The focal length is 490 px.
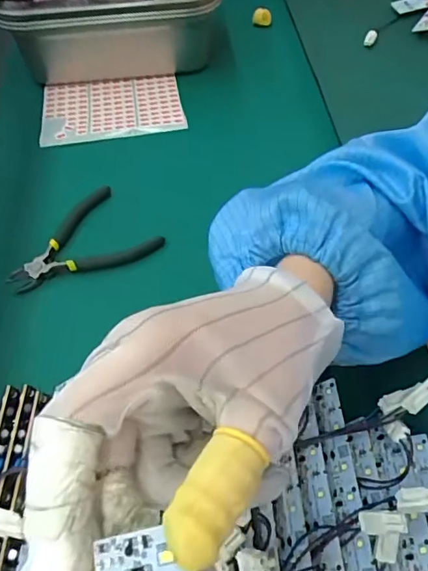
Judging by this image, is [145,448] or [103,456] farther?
[145,448]

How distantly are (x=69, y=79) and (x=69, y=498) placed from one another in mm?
544

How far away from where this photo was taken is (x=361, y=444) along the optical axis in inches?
11.81

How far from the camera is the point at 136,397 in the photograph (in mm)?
148

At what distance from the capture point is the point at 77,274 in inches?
16.24

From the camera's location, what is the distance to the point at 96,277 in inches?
16.36

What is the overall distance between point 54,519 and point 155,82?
53.9 cm

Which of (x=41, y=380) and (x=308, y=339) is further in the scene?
(x=41, y=380)

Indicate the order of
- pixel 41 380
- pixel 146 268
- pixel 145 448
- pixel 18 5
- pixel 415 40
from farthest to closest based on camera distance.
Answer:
1. pixel 415 40
2. pixel 18 5
3. pixel 146 268
4. pixel 41 380
5. pixel 145 448

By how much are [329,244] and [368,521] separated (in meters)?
0.14

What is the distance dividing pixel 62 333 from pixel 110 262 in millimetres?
71

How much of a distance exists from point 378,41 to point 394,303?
467 mm

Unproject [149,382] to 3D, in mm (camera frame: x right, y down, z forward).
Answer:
(-19, 29, 150)

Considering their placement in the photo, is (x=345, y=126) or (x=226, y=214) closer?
(x=226, y=214)

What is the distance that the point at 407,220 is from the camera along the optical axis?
0.31 meters

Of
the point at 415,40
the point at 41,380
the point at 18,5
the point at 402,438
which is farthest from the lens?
the point at 415,40

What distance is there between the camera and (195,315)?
16.3 cm

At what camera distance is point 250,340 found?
16.4 centimetres

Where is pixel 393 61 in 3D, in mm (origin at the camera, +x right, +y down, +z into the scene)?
(211, -263, 560)

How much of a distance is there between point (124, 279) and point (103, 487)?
28.6 centimetres

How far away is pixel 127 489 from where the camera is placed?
5.92 inches

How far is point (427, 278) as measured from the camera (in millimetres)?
352

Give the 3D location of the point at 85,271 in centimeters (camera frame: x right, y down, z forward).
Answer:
(-10.7, -1.2, 41.4)
